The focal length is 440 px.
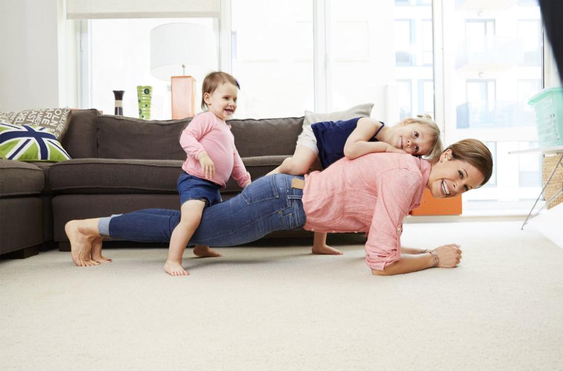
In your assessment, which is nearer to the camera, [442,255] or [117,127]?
[442,255]

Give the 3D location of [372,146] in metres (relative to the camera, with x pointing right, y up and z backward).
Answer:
(0.31, 0.13, -1.49)

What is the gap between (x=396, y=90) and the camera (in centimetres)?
435

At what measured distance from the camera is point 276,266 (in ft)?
5.34

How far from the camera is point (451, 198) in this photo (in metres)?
3.61

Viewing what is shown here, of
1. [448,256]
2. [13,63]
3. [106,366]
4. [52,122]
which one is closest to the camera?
[106,366]

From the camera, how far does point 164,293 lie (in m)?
1.22

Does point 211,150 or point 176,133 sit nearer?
point 211,150

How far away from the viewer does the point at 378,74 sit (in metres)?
4.41

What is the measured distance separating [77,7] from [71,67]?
1.81ft

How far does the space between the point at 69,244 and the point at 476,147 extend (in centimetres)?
186

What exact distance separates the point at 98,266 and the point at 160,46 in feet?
7.72

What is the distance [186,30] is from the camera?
3455mm

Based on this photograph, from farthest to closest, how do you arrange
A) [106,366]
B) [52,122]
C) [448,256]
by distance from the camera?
[52,122] → [448,256] → [106,366]

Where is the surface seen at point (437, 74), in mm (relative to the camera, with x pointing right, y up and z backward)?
(1549, 1098, -4316)

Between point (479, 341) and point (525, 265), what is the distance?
0.94m

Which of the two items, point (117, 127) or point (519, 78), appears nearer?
point (117, 127)

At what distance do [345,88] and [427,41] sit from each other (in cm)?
96

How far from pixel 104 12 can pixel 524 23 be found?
4.10 metres

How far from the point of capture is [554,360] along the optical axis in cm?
71

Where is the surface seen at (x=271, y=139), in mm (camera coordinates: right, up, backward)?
(-61, 289, -2750)

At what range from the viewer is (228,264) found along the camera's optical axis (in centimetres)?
171

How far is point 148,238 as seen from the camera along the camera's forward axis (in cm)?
161
